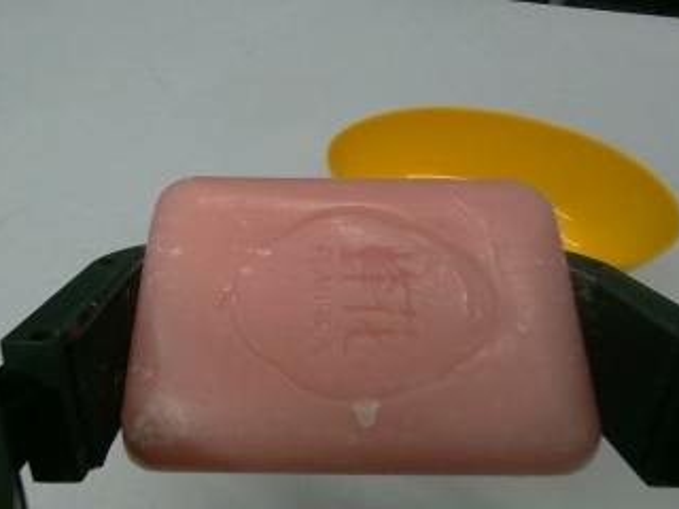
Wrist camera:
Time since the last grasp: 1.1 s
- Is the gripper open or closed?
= The gripper is partly open, with its jaws on either side of the item between them.
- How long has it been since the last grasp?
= It has been 1.1 s since the last grasp.
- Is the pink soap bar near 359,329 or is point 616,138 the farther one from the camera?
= point 616,138
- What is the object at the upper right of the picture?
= A yellow bowl or dish
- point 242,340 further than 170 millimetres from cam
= No.
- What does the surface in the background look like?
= It is a plain, smooth, pale grey or white surface.
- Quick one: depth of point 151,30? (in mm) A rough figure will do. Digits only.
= 389
